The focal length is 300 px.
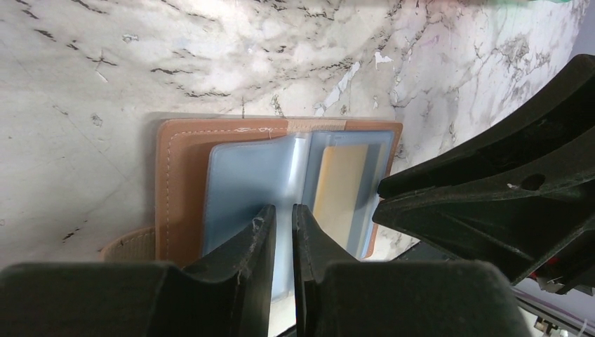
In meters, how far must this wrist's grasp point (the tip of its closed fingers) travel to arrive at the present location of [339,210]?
0.052

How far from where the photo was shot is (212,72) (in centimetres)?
11.2

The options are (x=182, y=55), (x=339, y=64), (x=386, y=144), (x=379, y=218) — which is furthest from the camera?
(x=386, y=144)

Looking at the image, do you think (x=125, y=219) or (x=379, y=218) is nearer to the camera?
(x=125, y=219)

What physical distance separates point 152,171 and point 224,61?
0.048 meters

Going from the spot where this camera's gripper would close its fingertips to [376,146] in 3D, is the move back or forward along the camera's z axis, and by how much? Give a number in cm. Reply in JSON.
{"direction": "forward", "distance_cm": 4.7}

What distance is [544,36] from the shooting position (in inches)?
15.88

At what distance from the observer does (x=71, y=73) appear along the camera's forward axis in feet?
0.277

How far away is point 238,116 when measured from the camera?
125 millimetres

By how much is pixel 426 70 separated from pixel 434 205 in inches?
4.34

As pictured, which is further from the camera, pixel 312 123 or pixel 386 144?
pixel 386 144

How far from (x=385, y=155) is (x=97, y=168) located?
166 mm

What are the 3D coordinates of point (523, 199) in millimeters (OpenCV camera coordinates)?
(105, 13, 142)

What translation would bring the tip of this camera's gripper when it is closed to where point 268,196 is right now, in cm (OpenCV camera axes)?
(-0.9, -0.7, 0.3)

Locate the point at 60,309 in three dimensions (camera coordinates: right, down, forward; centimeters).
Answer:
(-2.4, 1.4, 3.1)

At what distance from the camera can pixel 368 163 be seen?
0.194 meters

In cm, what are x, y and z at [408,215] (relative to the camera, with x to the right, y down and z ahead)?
(6.0, 2.4, 17.0)

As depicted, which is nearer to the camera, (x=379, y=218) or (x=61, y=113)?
(x=61, y=113)

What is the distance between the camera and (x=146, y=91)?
9.9 cm

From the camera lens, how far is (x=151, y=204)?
114mm

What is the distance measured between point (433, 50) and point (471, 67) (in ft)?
0.262

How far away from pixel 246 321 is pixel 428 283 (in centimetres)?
4.7

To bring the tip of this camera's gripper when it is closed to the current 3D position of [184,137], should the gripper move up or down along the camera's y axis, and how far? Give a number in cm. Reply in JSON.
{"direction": "up", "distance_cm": 3.2}

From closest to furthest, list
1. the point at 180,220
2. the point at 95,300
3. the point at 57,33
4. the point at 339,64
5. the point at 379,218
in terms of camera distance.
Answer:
the point at 95,300, the point at 57,33, the point at 180,220, the point at 339,64, the point at 379,218

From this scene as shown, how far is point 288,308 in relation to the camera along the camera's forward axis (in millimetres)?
196

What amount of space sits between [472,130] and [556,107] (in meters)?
0.201

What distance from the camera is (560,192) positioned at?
126 mm
